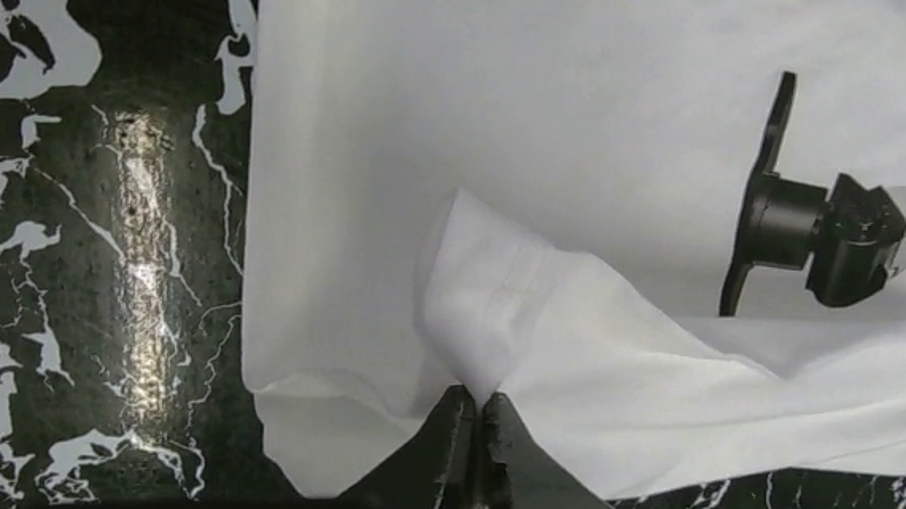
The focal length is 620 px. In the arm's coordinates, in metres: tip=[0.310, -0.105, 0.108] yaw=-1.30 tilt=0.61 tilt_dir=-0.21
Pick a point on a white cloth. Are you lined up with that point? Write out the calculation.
White cloth: pixel (587, 83)
Going straight down, the gripper lands at: (405, 297)
Gap right in the image ≈ 0.070 m
Gap up in the image ≈ 0.078 m
Image right, in the arm's axes = (cos(yaw), sin(yaw)) = (cos(-1.30), sin(-1.30)) = (0.267, -0.964)
Image up, in the arm's axes = (-sin(yaw), cos(yaw)) = (0.964, 0.267)
Move = gap right × image right + gap up × image up = 0.070 × (0.267, -0.964) + 0.078 × (0.964, 0.267) = (0.094, -0.047) m
Goal = tip + move = (0.310, -0.105) + (0.094, -0.047) = (0.404, -0.152) m
Length of the move = √(0.094² + (-0.047)²) = 0.105 m
Lined up (within 0.02 m)? 0.105 ≥ 0.02, so no
